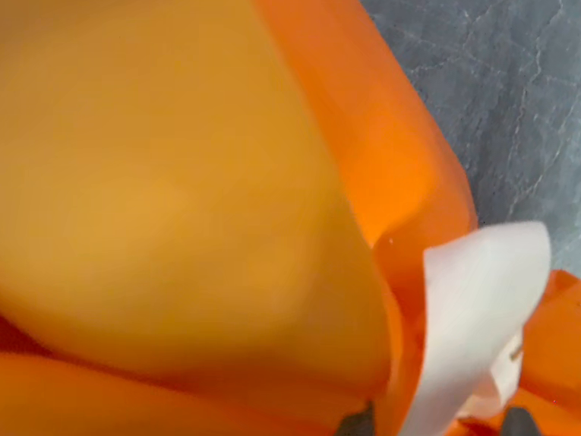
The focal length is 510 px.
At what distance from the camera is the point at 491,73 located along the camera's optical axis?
17.6cm

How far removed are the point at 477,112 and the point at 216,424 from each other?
12.7 cm

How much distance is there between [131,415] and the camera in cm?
10.3

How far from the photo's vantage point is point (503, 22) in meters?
0.18

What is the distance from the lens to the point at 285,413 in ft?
0.36

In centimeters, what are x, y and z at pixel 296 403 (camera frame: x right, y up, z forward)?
(0.3, -3.3, 10.9)

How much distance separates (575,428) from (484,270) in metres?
0.04

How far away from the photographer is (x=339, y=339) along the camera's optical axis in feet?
0.32

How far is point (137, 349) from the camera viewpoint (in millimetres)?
103

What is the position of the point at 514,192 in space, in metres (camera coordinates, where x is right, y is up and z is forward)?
(0.082, 0.008, 0.175)

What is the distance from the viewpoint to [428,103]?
0.17m

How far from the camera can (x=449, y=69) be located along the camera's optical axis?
0.18 meters

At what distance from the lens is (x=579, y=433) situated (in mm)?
104

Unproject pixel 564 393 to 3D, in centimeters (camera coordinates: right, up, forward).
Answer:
(6.1, -3.7, 10.7)

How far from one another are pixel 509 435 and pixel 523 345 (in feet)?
0.12
